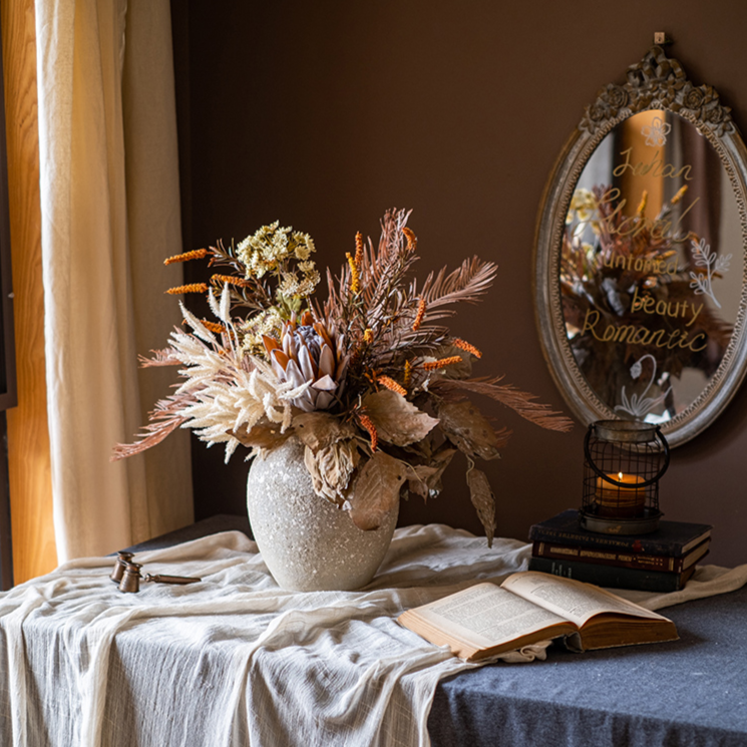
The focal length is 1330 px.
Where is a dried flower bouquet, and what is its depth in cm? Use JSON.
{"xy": [338, 367], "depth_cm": 156.9}
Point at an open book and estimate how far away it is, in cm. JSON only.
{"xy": [534, 617], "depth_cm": 149.0}
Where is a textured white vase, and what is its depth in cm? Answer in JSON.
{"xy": [309, 527], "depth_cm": 160.0}
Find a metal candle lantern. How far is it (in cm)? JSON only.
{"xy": [623, 476], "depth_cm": 171.6}
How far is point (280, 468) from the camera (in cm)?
160.9
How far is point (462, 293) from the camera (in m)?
1.622
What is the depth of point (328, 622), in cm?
153.3
